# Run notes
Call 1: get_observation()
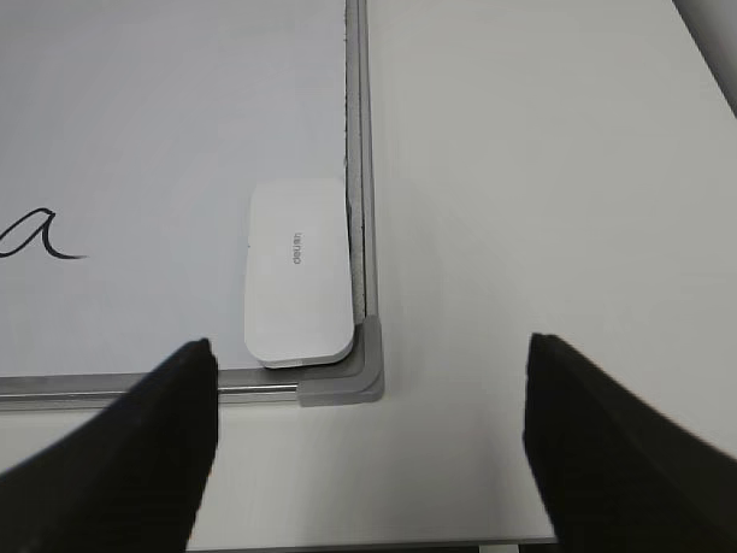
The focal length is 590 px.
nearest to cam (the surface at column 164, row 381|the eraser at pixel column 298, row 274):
surface at column 164, row 381
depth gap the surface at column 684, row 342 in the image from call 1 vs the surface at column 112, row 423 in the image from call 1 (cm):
21.9
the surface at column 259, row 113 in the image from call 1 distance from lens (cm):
41.6
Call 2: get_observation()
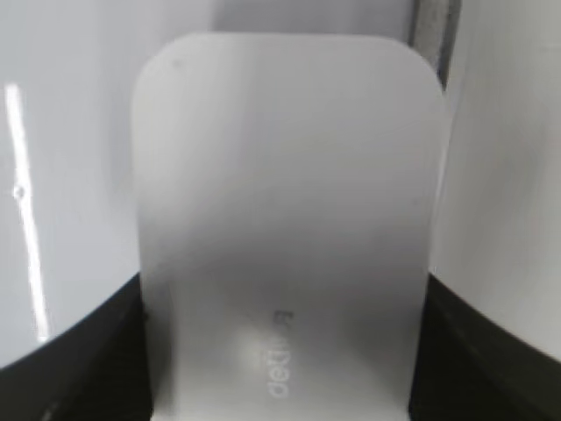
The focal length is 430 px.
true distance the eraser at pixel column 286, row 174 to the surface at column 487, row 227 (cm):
10.0
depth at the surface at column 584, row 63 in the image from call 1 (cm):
43.0
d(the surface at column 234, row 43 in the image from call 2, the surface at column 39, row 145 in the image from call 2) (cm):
10.2
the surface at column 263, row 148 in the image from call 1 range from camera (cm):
39.7
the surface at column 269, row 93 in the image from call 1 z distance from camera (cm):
42.7
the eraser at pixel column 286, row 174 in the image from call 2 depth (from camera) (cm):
8.4
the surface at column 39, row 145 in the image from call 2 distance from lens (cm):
14.7
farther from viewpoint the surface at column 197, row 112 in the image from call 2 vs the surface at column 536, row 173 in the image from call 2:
surface at column 536, row 173 in the image from call 2
